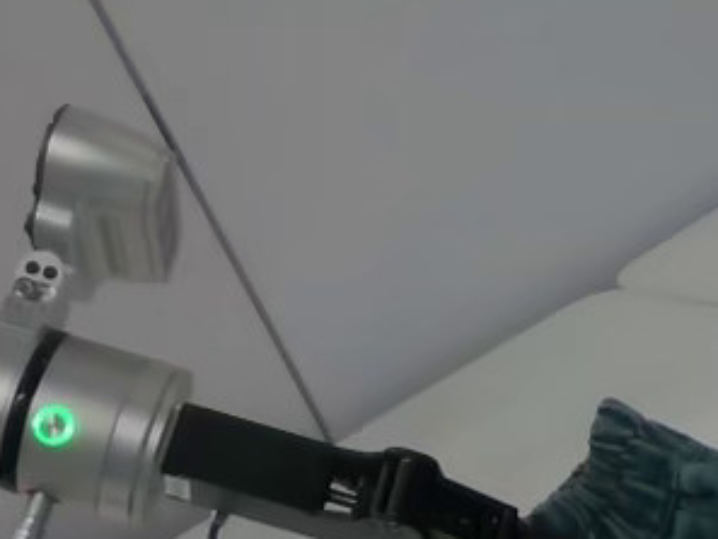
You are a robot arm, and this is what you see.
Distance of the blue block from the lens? This photo doesn't show any blue block.
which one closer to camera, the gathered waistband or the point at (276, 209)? the gathered waistband
